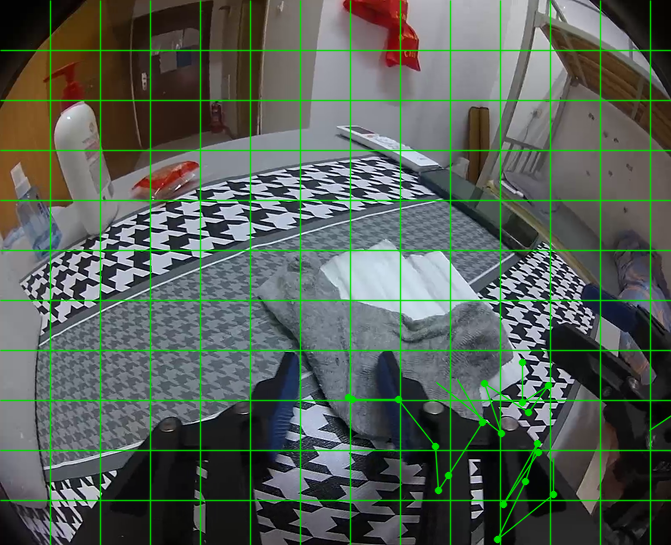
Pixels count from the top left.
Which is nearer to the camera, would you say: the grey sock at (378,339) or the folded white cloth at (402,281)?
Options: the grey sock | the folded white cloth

the grey sock

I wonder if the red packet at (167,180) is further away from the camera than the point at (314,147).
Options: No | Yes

No

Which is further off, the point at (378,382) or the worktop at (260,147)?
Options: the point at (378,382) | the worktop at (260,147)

the worktop at (260,147)

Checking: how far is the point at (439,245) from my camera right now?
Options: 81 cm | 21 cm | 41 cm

21 cm

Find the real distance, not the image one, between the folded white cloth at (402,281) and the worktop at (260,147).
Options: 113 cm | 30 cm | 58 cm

30 cm

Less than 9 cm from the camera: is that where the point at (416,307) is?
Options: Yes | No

No

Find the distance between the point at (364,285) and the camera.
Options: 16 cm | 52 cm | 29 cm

16 cm

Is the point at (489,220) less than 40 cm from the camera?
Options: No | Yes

Yes

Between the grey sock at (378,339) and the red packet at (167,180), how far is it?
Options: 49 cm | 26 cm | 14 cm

26 cm

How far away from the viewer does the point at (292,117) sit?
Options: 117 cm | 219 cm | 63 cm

117 cm

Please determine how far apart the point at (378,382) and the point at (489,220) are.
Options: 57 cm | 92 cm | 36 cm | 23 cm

23 cm

